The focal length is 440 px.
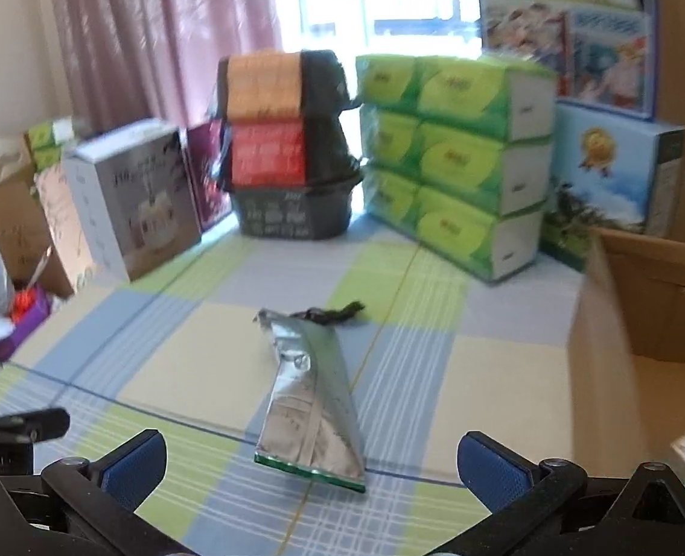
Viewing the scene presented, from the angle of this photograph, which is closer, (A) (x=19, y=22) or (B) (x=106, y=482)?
(B) (x=106, y=482)

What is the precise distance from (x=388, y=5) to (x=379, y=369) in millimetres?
1496

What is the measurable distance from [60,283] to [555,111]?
1.242 m

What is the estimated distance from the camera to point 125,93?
1597mm

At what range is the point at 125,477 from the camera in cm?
8.6

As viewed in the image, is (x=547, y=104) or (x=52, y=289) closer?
(x=547, y=104)

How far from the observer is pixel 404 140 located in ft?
1.836

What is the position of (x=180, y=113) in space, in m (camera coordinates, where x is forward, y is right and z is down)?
(1.539, -0.589, -0.628)

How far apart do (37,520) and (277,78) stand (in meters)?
0.550

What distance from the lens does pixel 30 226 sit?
1.023m

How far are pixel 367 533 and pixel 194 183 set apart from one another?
53.5cm

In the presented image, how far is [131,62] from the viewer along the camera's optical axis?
1.510 meters

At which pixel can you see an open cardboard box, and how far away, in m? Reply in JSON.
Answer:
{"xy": [675, 343], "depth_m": 0.363}

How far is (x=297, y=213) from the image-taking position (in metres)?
0.607

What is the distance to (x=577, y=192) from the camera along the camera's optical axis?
19.29 inches

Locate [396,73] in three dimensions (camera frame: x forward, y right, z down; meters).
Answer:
(0.521, 0.069, -0.256)

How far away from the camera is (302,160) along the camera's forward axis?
0.565 m

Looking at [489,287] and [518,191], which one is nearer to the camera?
[518,191]
